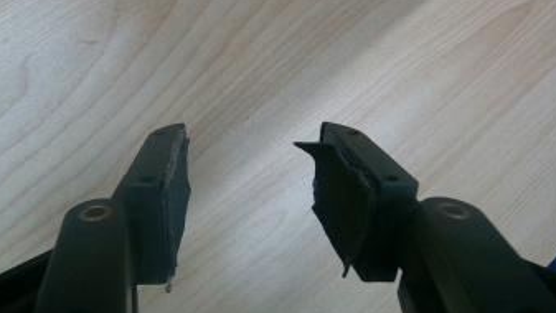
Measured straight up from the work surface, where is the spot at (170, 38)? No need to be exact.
Its height is 0.00 m.
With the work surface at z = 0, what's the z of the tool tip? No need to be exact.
The tips are 0.07 m up.
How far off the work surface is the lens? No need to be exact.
The camera is at 0.17 m.
